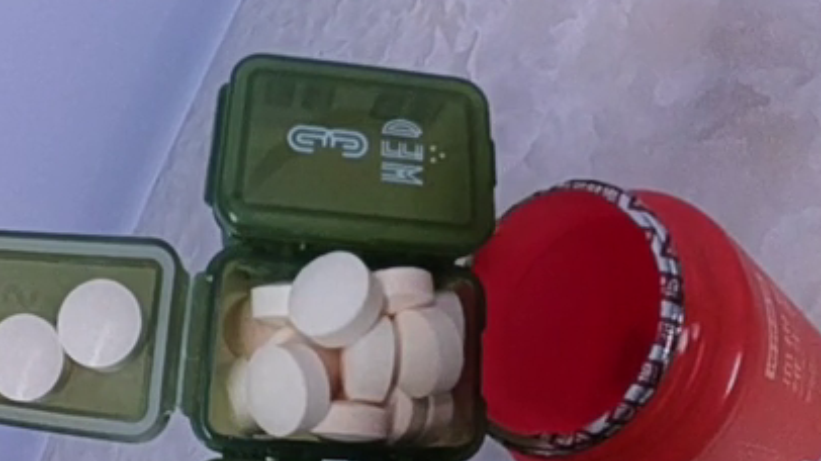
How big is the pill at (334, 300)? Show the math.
Actual size ≈ 1.2 cm
Endpoints: (302, 333), (367, 268)
Apparent size = √((367 − 302)² + (333 − 268)²) = 92 px
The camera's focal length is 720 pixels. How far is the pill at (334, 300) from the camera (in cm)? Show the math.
Distance = focal length × actual size ÷ apparent size = 720 × 1.2 ÷ 92 = 9.4 cm
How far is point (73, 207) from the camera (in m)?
0.521
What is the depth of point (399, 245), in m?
0.100
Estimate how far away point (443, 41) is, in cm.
31.4
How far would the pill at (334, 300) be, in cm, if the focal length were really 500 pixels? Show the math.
Distance = focal length × actual size ÷ apparent size = 500 × 1.2 ÷ 92 = 6.5 cm
